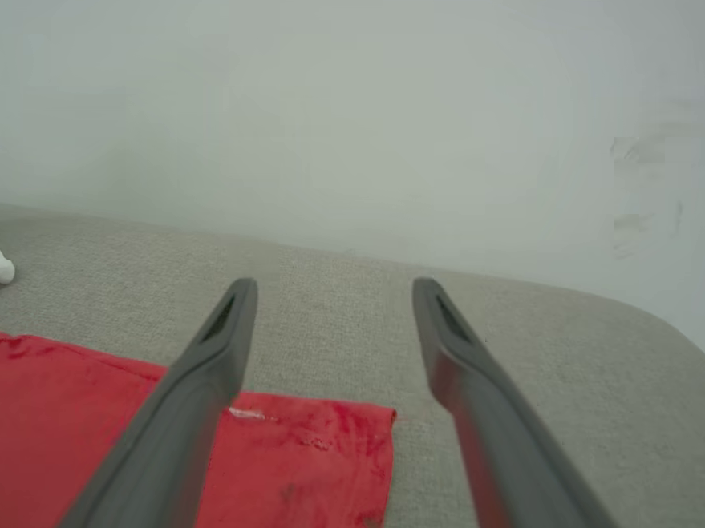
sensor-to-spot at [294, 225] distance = 56.5cm.
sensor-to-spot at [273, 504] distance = 16.6cm.
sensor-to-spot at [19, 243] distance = 32.2cm.
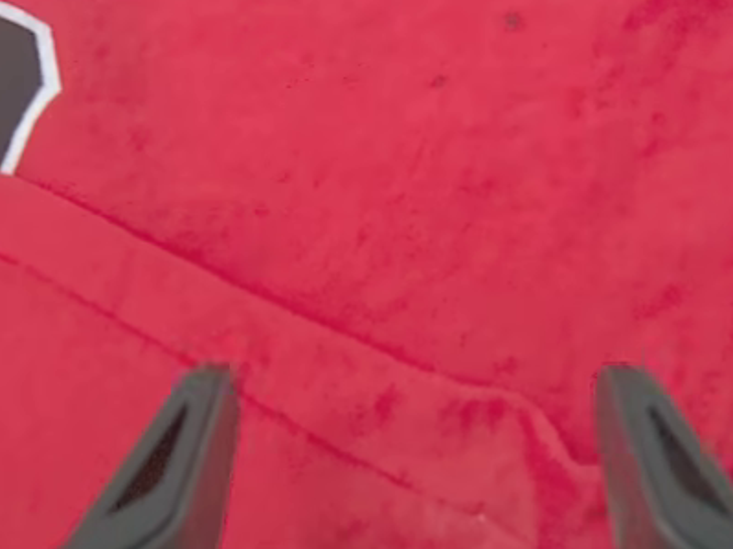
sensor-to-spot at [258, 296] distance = 15.3cm.
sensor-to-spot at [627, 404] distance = 9.7cm.
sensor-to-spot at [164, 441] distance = 9.4cm.
